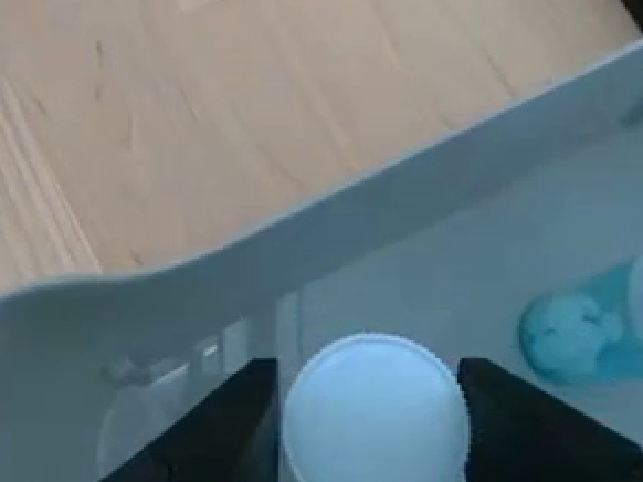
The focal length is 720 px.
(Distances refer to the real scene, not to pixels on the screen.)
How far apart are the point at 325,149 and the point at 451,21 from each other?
5.2 cm

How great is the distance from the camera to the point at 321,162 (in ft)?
0.597

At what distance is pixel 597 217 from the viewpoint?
18.5 cm

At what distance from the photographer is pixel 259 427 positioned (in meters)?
0.080

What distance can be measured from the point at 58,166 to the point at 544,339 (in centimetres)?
12.3

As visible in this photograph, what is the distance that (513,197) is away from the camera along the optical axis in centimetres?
18.3

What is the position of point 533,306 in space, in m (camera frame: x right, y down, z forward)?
(0.051, 0.016, 0.173)

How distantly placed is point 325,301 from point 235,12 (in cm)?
8.1

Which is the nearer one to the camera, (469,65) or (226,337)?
(226,337)

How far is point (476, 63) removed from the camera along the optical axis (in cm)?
19.4

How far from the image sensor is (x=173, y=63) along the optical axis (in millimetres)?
184

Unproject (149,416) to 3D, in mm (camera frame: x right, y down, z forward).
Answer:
(-39, 40, 159)

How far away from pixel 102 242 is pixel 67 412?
4.3cm

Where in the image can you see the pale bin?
[142, 334]

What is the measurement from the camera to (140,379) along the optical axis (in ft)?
0.525

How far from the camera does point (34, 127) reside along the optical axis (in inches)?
6.90

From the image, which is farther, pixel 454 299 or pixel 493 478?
pixel 454 299

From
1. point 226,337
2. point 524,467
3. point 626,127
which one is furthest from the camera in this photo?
point 626,127
